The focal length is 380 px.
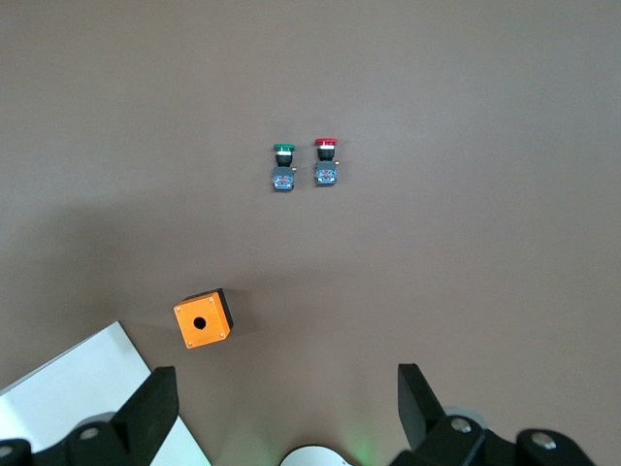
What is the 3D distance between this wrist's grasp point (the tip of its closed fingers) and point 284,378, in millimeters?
597

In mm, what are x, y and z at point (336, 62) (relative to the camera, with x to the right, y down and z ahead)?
(41, -298, 648)

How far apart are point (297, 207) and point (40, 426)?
1.556 feet

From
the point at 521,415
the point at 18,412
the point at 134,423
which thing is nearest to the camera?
the point at 134,423

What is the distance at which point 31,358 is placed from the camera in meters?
0.722

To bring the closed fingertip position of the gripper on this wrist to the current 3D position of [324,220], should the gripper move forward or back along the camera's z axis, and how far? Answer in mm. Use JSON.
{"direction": "forward", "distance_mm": 517}

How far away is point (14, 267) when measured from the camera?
702mm

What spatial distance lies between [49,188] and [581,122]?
0.963 meters

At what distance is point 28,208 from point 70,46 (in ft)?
0.991

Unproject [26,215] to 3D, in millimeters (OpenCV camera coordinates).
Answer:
(-532, -36, 691)

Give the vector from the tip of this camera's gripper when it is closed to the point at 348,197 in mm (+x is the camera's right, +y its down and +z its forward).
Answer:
(76, -126, 512)

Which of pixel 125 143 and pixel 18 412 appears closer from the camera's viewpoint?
pixel 18 412

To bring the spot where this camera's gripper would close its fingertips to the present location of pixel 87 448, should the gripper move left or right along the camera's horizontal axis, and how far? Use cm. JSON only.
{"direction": "left", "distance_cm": 4.8}

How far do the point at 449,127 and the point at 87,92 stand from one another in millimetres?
645

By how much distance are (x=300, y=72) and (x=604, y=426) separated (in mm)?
876

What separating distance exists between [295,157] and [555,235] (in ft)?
1.612

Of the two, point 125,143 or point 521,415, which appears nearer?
point 125,143

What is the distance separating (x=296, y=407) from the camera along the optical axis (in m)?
0.725

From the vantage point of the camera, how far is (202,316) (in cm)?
64.1

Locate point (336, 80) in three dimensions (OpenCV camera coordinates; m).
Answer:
(0.041, -0.269, 0.652)

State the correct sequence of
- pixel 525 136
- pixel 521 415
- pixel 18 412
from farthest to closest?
pixel 521 415
pixel 525 136
pixel 18 412

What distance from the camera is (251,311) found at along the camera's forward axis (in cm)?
70.4

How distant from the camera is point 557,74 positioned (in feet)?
2.107

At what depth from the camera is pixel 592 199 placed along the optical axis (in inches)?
26.23

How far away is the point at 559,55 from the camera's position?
63.8cm

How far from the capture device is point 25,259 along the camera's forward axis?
2.297 feet

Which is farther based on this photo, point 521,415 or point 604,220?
point 521,415
